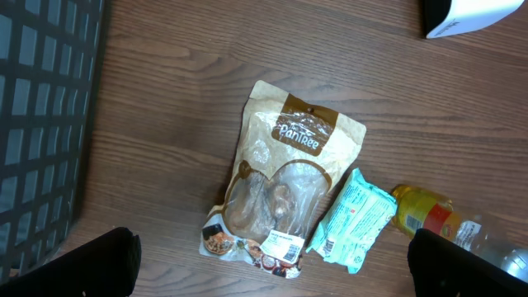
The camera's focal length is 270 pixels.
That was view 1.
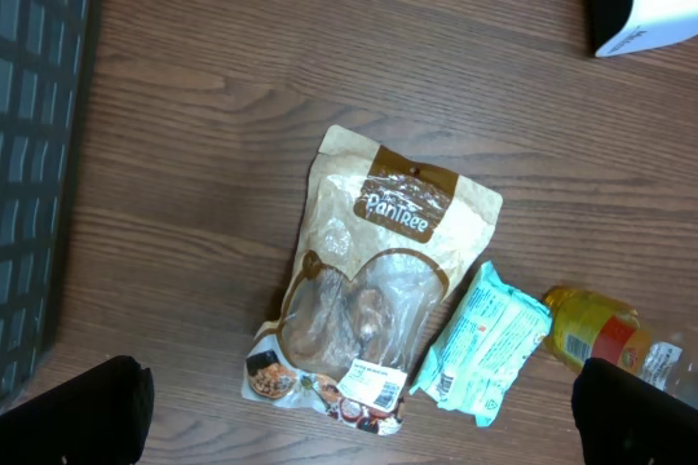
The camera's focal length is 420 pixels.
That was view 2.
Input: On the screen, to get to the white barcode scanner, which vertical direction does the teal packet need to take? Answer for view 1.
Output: Up.
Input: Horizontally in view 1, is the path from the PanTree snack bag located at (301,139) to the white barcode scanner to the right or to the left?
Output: Right.
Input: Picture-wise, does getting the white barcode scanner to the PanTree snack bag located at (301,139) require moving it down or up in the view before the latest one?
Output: Down.
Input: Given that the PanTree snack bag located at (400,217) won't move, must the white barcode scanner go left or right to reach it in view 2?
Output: Left.
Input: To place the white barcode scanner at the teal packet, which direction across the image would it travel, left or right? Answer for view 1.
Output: Left.
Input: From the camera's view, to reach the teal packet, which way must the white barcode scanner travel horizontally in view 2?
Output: Left.
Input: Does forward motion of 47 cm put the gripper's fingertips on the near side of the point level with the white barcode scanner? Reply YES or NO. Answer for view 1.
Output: NO.
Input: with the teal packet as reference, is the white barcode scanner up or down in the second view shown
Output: Up.
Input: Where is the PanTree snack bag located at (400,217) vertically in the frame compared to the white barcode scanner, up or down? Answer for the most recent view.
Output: Down.
